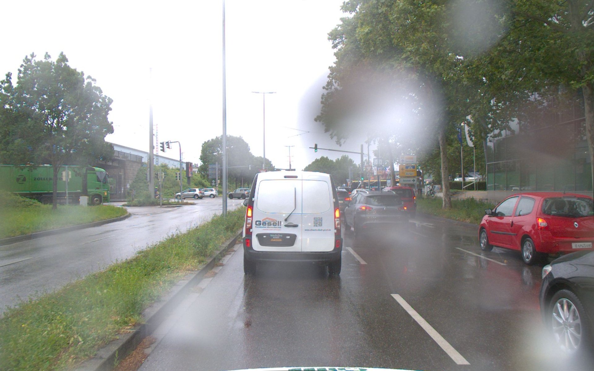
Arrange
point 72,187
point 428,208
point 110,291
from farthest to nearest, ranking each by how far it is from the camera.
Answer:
point 72,187
point 428,208
point 110,291

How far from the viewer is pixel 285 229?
8.28m

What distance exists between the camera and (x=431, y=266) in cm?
4013

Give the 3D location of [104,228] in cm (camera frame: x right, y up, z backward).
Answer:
(-886, -196, -2237)

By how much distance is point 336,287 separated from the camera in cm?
818

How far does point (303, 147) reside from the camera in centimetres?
833

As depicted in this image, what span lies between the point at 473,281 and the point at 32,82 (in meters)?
27.0

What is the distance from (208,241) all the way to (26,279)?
335cm

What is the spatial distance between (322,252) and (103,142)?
23.1m

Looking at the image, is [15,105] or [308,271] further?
[15,105]

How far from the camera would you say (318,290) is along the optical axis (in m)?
8.12

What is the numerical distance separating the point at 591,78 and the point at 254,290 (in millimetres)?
11412

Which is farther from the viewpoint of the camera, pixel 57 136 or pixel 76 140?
pixel 57 136

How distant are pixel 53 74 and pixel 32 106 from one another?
2.70 m

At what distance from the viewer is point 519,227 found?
36.0ft

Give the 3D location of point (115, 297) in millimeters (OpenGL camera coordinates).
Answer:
(-2057, -1213, -5523)

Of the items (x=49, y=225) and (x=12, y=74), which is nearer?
(x=49, y=225)

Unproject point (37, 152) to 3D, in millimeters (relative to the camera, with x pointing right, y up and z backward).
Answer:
(-16570, 1801, -31271)

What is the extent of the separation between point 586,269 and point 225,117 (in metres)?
15.6

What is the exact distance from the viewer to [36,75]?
28.4 meters

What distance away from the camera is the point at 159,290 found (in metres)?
6.06

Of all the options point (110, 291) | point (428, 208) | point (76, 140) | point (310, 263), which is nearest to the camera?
point (110, 291)

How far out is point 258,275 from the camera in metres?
8.31
